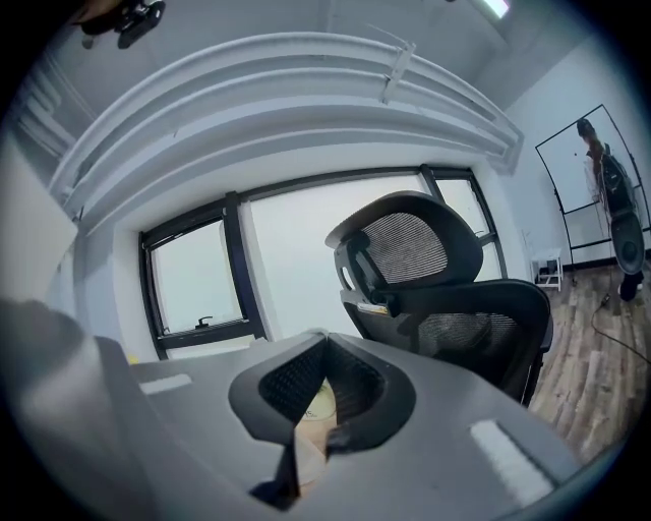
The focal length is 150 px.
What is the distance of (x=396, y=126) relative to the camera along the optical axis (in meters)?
0.884

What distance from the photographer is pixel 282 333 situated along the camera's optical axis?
3.017 feet

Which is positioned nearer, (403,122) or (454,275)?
(454,275)

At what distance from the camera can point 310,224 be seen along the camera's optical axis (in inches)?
40.88

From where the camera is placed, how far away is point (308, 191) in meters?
1.068

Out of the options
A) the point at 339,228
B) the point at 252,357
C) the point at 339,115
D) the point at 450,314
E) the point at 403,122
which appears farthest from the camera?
the point at 403,122

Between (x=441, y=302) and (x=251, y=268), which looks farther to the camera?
(x=251, y=268)

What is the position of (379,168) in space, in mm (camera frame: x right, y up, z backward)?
(426, 738, -1128)

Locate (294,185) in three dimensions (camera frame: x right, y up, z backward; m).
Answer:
(-0.238, 0.508, -1.010)

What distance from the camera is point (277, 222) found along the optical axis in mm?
1009

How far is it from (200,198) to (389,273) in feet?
3.950

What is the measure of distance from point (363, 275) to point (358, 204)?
97.2 cm

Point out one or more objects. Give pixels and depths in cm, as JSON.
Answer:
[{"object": "black chair", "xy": [447, 295], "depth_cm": 17.1}]

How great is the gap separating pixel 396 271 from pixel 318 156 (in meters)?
0.897

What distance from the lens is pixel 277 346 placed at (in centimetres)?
8.3

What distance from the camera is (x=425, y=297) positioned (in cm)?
19.8

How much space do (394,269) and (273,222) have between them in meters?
0.935

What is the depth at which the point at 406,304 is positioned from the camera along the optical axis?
0.229m
